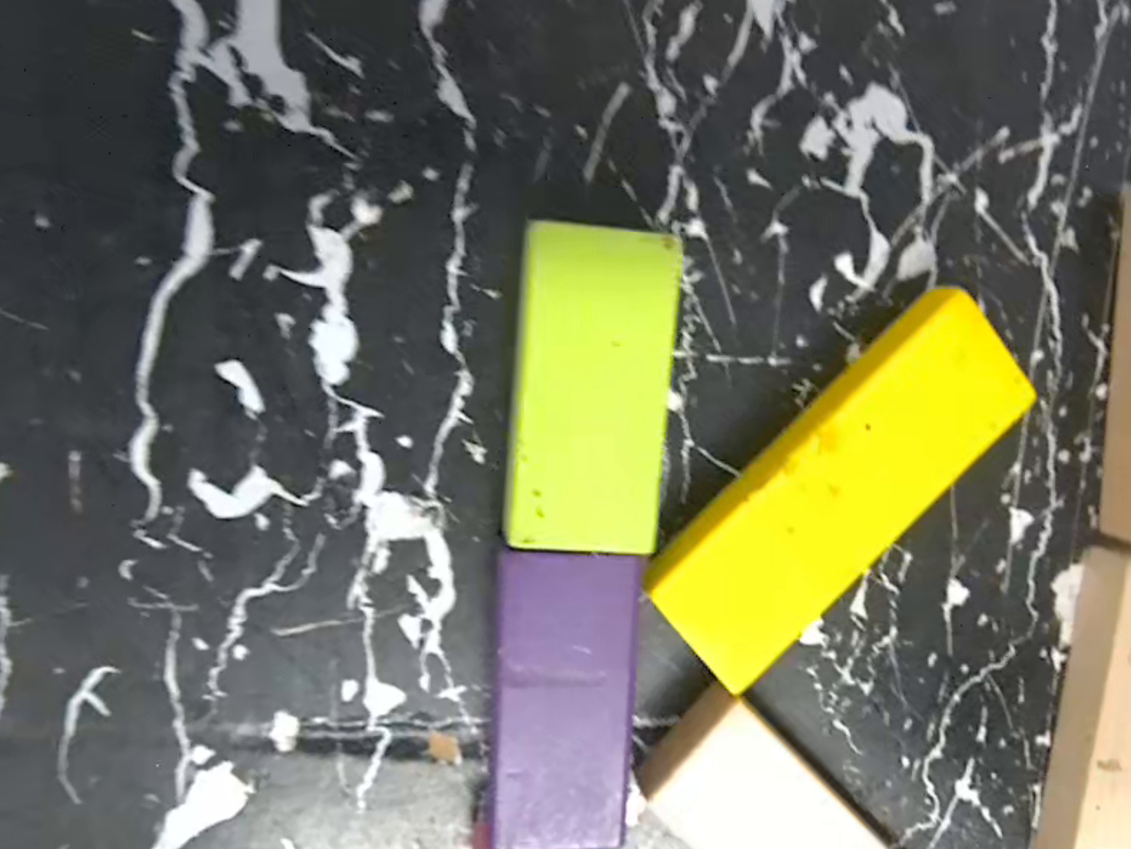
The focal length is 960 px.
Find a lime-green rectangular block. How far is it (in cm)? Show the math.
Pixel: (603, 278)
Opposite edges: (515, 384), (667, 395)
Size in pixels = √((667 - 515)² + (395 - 384)²) = 152 px
Real size ≈ 3.0 cm
Depth = focal length · real size / size in pixels = 960 · 3.0 / 152 = 18.9 cm
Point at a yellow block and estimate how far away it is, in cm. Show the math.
Pixel: (909, 415)
Opposite edges: (685, 639), (992, 332)
Size in pixels = √((992 - 685)² + (639 - 332)²) = 434 px
Real size ≈ 9.0 cm
Depth = focal length · real size / size in pixels = 960 · 9.0 / 434 = 19.9 cm
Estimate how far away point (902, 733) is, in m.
0.230
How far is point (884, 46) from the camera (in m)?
0.207
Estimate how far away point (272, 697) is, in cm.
20.2
